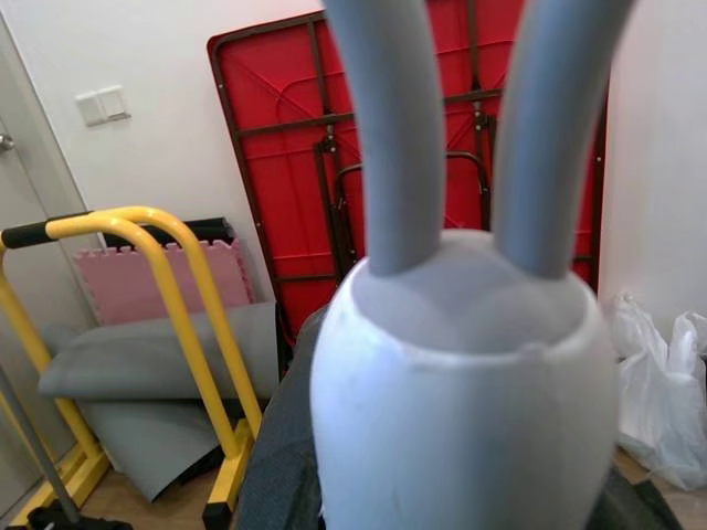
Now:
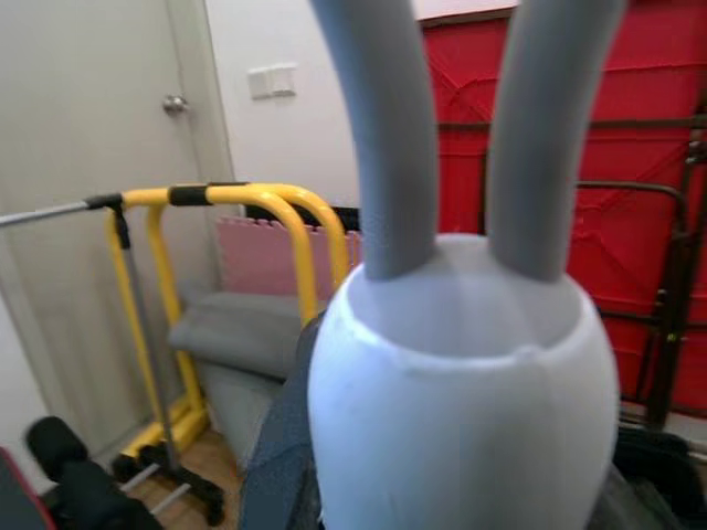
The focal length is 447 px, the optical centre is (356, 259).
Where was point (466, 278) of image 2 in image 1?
moved
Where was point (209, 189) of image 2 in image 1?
[48, 224]
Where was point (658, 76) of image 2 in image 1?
[440, 61]
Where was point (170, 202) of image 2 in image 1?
[6, 246]
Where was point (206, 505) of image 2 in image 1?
out of view
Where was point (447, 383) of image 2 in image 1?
moved
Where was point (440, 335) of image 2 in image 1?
moved
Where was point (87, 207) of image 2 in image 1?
out of view
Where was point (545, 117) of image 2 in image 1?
on the gripper
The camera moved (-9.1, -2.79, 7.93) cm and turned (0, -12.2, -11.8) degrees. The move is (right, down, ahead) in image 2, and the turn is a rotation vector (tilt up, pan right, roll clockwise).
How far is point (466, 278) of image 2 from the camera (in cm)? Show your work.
In image 1: it moved, so can't triangulate
Depth by eye: about 6.2 cm
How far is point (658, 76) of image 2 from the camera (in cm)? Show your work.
In image 1: (440, 61)
Lens distortion: small
Corrected for the turn = (440, 61) rotated by (0, 12.2, 11.8) degrees = (587, 79)
Disparity in x = 587 - 658 = -71 px
Pixels from centre = 587 - 356 = 231 px
Depth = (focal length * move right - pixels from centre * move ahead) / disparity = (447 * (-9.1) - 231 * 7.93) / (-71) = (-4067.7 - 1831.83) / (-71) = -5899.53 / (-71) = 83.1 cm
